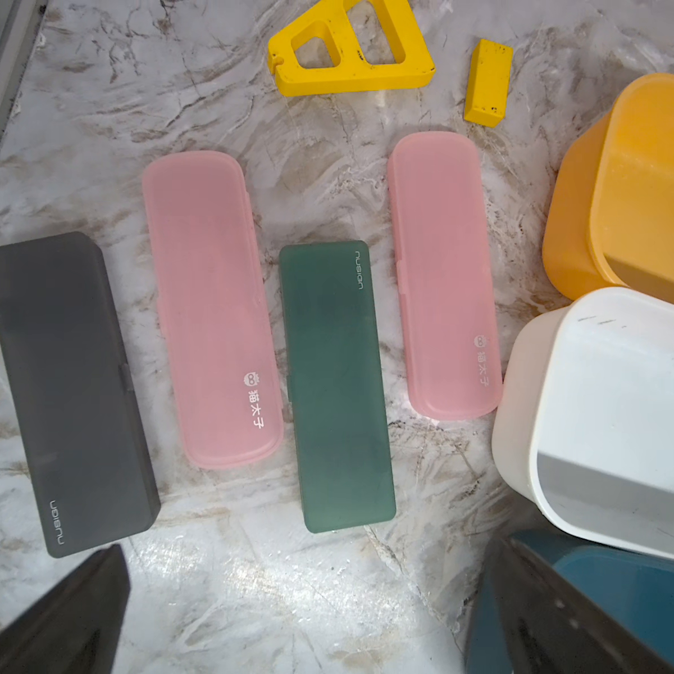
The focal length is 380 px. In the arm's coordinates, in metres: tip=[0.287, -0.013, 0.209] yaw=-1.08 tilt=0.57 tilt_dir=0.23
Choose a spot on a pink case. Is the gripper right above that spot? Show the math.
Pink case: at (212, 300)
Going straight down, the gripper lands at: (269, 446)
Offset right in the picture: about -0.043 m
Offset up in the picture: about 0.099 m
Picture right, in the arm's axes = (cos(yaw), sin(yaw)) = (cos(-1.08), sin(-1.08)) = (0.471, -0.882)
Picture up, in the arm's axes = (-sin(yaw), cos(yaw)) = (0.882, 0.471)
Move = offset right * picture right + offset up * picture up = -0.043 * (0.471, -0.882) + 0.099 * (0.882, 0.471) = (0.067, 0.085) m
Target = tip + move = (0.287, -0.013) + (0.067, 0.085) = (0.354, 0.072) m
Distance to move = sqrt(0.067^2 + 0.085^2) = 0.108 m
Lined up (within 0.02 m)? 0.108 >= 0.02, so no
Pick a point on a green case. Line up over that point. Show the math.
Green case: at (328, 305)
Going straight down, the gripper lands at: (269, 446)
Offset right in the picture: about 0.042 m
Offset up in the picture: about 0.096 m
Picture right, in the arm's axes = (cos(yaw), sin(yaw)) = (cos(-1.08), sin(-1.08)) = (0.471, -0.882)
Picture up, in the arm's axes = (-sin(yaw), cos(yaw)) = (0.882, 0.471)
Move = offset right * picture right + offset up * picture up = 0.042 * (0.471, -0.882) + 0.096 * (0.882, 0.471) = (0.104, 0.008) m
Target = tip + move = (0.287, -0.013) + (0.104, 0.008) = (0.391, -0.005) m
Distance to move = sqrt(0.104^2 + 0.008^2) = 0.104 m
Lined up before the move (within 0.02 m)? 0.104 >= 0.02, so no
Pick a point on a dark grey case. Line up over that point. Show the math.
Dark grey case: at (48, 284)
Going straight down, the gripper lands at: (269, 446)
Offset right in the picture: about -0.147 m
Offset up in the picture: about 0.105 m
Picture right, in the arm's axes = (cos(yaw), sin(yaw)) = (cos(-1.08), sin(-1.08)) = (0.471, -0.882)
Picture up, in the arm's axes = (-sin(yaw), cos(yaw)) = (0.882, 0.471)
Move = offset right * picture right + offset up * picture up = -0.147 * (0.471, -0.882) + 0.105 * (0.882, 0.471) = (0.023, 0.179) m
Target = tip + move = (0.287, -0.013) + (0.023, 0.179) = (0.310, 0.166) m
Distance to move = sqrt(0.023^2 + 0.179^2) = 0.180 m
Lined up before the move (within 0.02 m)? 0.180 >= 0.02, so no
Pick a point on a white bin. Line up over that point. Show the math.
White bin: at (665, 429)
Going straight down, the gripper lands at: (269, 446)
Offset right in the picture: about 0.351 m
Offset up in the picture: about 0.003 m
Picture right, in the arm's axes = (cos(yaw), sin(yaw)) = (cos(-1.08), sin(-1.08)) = (0.471, -0.882)
Picture up, in the arm's axes = (-sin(yaw), cos(yaw)) = (0.882, 0.471)
Move = offset right * picture right + offset up * picture up = 0.351 * (0.471, -0.882) + 0.003 * (0.882, 0.471) = (0.168, -0.308) m
Target = tip + move = (0.287, -0.013) + (0.168, -0.308) = (0.455, -0.321) m
Distance to move = sqrt(0.168^2 + (-0.308)^2) = 0.351 m
Lined up before the move (within 0.02 m)? 0.351 >= 0.02, so no
